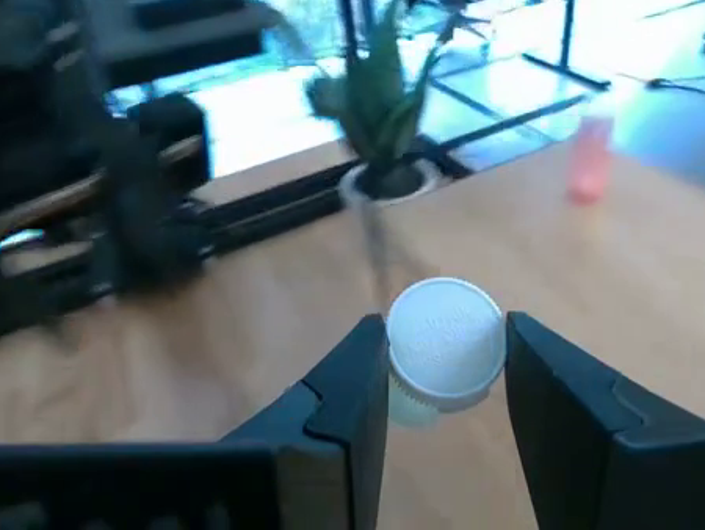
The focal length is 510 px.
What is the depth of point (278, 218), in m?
0.590
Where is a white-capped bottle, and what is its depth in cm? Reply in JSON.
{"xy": [441, 342], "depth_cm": 10.2}
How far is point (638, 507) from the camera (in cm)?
5.3
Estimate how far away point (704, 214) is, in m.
0.316
